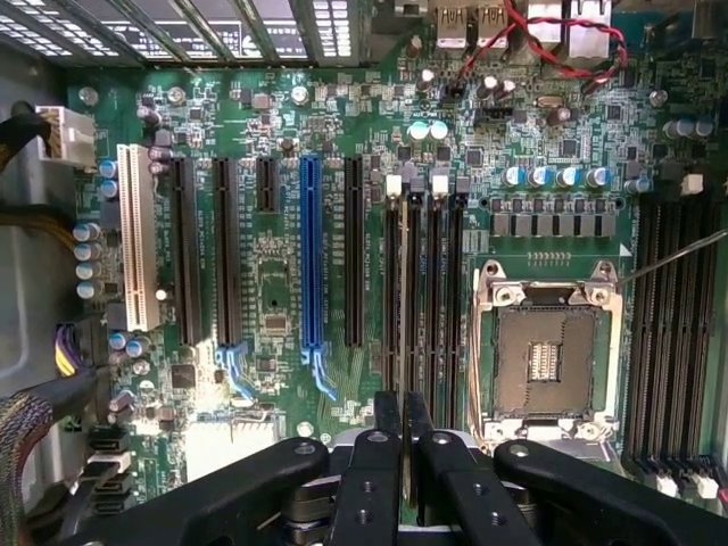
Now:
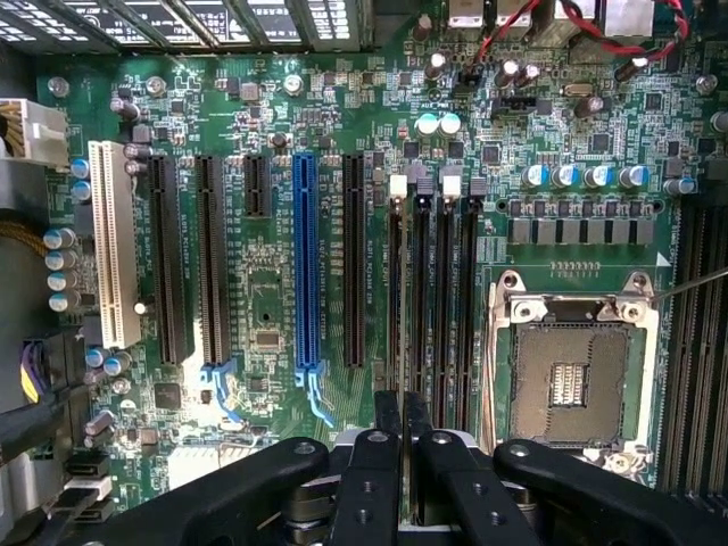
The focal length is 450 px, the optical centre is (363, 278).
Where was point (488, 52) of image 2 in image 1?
[471, 69]
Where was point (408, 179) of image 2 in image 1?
[403, 178]
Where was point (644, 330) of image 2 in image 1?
[610, 312]
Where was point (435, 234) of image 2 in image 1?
[425, 228]
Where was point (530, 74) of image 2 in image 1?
[507, 88]
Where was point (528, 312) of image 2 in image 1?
[508, 296]
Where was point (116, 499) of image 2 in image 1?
[134, 473]
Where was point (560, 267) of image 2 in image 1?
[535, 257]
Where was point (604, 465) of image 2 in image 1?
[577, 435]
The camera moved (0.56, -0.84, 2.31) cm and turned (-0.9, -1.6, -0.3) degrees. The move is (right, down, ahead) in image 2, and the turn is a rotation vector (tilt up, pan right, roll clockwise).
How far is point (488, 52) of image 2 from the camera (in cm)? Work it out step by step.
In image 1: (471, 69)
Lens distortion: small
With the camera's turn undone = (471, 69) rotated by (0.9, 1.6, 0.3) degrees = (486, 59)
Shift in y = 59 − 52 = 7 px, too small to triangulate
Depth by eye ≈ 18.0 cm
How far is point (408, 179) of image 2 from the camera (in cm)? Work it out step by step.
In image 1: (403, 178)
Lens distortion: small
With the camera's turn undone = (403, 178) rotated by (0.9, 1.6, 0.3) degrees = (416, 170)
Shift in y = 170 − 179 = -9 px, too small to triangulate
Depth by eye ≈ 18.5 cm
